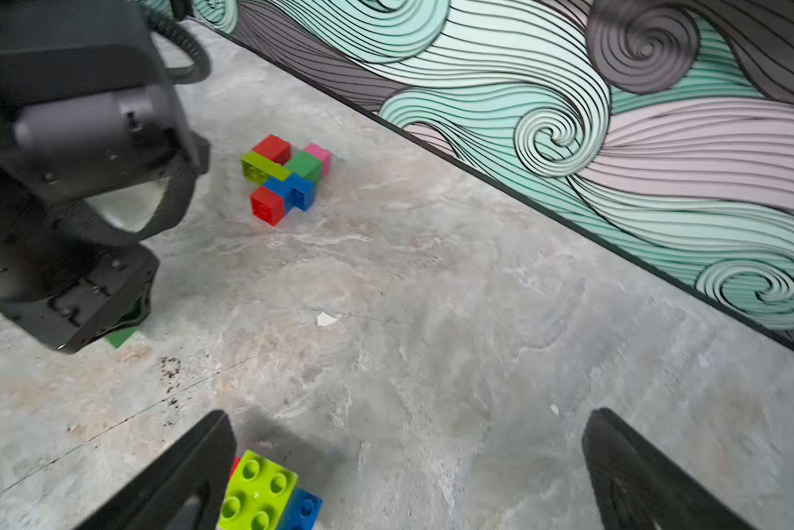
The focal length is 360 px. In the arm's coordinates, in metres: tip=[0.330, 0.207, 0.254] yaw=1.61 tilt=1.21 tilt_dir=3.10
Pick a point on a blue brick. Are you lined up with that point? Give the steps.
Blue brick: at (301, 514)
Going straight down, the gripper lands at: (336, 523)
Error right in the picture ≈ -0.027 m
Error up in the picture ≈ -0.001 m
Picture right, in the arm's axes = (cos(yaw), sin(yaw)) = (cos(1.61), sin(1.61)) = (-0.039, 0.999)
Picture up, in the arm's axes = (-sin(yaw), cos(yaw)) = (-0.999, -0.039)
Move = error right × picture right + error up × picture up = -0.027 × (-0.039, 0.999) + (-0.001) × (-0.999, -0.039) = (0.002, -0.027) m
Target = tip + move = (0.330, 0.207) + (0.002, -0.027) = (0.332, 0.180) m
Distance to move = √(0.002² + (-0.027)²) = 0.027 m
Lined up (within 0.02 m)? 0.027 ≥ 0.02, so no
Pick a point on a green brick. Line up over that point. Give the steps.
Green brick: at (258, 167)
Going straight down, the gripper lands at: (336, 523)
Error right in the picture ≈ -0.142 m
Error up in the picture ≈ 0.324 m
Picture right, in the arm's axes = (cos(yaw), sin(yaw)) = (cos(1.61), sin(1.61)) = (-0.039, 0.999)
Picture up, in the arm's axes = (-sin(yaw), cos(yaw)) = (-0.999, -0.039)
Move = error right × picture right + error up × picture up = -0.142 × (-0.039, 0.999) + 0.324 × (-0.999, -0.039) = (-0.318, -0.154) m
Target = tip + move = (0.330, 0.207) + (-0.318, -0.154) = (0.012, 0.053) m
Distance to move = √((-0.318)² + (-0.154)²) = 0.353 m
Lined up already (within 0.02 m)? 0.353 ≥ 0.02, so no
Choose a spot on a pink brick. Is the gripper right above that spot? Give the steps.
Pink brick: at (322, 154)
Going straight down, the gripper lands at: (336, 523)
Error right in the picture ≈ -0.069 m
Error up in the picture ≈ 0.364 m
Picture right, in the arm's axes = (cos(yaw), sin(yaw)) = (cos(1.61), sin(1.61)) = (-0.039, 0.999)
Picture up, in the arm's axes = (-sin(yaw), cos(yaw)) = (-0.999, -0.039)
Move = error right × picture right + error up × picture up = -0.069 × (-0.039, 0.999) + 0.364 × (-0.999, -0.039) = (-0.361, -0.083) m
Target = tip + move = (0.330, 0.207) + (-0.361, -0.083) = (-0.031, 0.124) m
Distance to move = √((-0.361)² + (-0.083)²) = 0.370 m
Lined up (within 0.02 m)? 0.370 ≥ 0.02, so no
